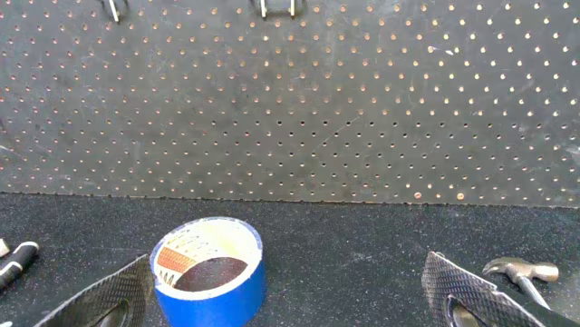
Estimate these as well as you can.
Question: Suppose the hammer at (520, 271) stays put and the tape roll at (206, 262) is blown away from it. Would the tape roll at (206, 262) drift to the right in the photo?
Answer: No.

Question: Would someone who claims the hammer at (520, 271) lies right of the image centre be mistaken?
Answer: No.

